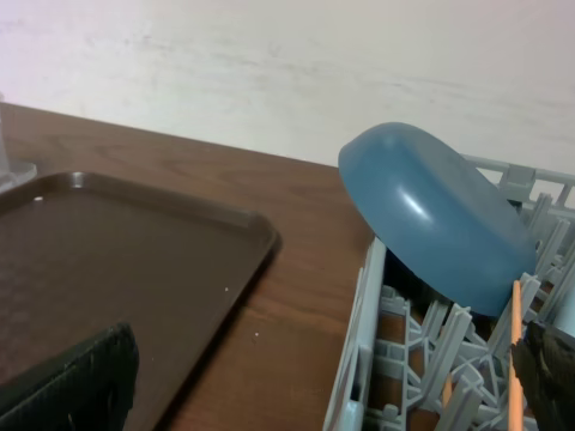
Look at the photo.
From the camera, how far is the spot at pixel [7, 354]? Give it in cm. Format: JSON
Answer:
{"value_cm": 29.1}
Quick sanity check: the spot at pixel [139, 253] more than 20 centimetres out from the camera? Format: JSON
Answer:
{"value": true}
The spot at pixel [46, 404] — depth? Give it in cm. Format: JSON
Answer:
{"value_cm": 6.9}
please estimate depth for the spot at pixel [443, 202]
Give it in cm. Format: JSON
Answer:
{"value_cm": 26.5}
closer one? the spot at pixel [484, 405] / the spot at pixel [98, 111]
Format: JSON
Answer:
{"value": "spot at pixel [484, 405]"}
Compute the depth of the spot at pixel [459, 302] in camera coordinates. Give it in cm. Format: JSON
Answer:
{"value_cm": 26.4}
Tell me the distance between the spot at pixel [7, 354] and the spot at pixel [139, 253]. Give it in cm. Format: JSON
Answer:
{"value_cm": 13.5}
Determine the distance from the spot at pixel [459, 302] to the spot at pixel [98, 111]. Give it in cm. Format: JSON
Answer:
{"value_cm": 66.5}
